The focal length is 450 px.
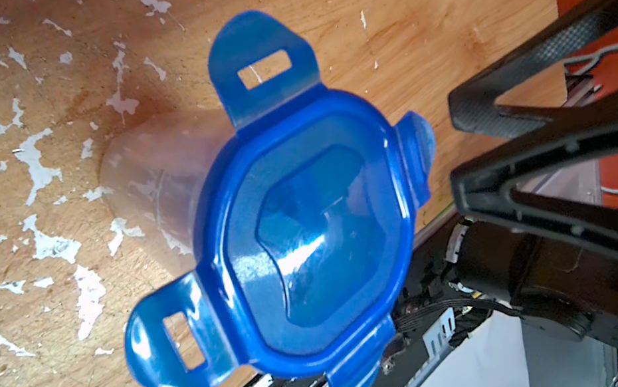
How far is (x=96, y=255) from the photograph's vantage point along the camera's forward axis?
0.769 feet

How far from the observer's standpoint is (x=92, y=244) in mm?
232

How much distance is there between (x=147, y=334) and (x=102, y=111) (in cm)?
15.3

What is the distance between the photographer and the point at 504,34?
1.529 ft

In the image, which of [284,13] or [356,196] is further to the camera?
[284,13]

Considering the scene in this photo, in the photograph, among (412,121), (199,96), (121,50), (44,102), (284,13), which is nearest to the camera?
(412,121)

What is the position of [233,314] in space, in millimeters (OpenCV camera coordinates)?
(-21, 31, 122)

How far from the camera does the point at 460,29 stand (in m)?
0.419

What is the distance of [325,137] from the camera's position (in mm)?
134

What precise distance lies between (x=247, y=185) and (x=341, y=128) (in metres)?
0.036

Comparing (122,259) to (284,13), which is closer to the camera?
(122,259)

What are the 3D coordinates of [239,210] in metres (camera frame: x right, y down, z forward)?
(-0.019, 0.004, 0.119)

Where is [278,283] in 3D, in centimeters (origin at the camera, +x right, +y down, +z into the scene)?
(-1.0, 2.4, 13.0)

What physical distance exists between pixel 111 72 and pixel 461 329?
1.352ft

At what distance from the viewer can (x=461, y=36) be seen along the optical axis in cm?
42.0

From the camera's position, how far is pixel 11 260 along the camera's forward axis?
0.208m

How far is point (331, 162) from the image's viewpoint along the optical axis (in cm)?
13.7

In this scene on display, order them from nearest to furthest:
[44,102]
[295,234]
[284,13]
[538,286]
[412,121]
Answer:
[295,234] < [412,121] < [44,102] < [284,13] < [538,286]

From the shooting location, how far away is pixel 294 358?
0.454 ft

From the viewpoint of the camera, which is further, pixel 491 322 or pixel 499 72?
pixel 491 322

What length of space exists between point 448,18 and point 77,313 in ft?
1.198

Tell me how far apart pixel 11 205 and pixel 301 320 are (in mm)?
161

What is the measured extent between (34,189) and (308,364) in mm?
162
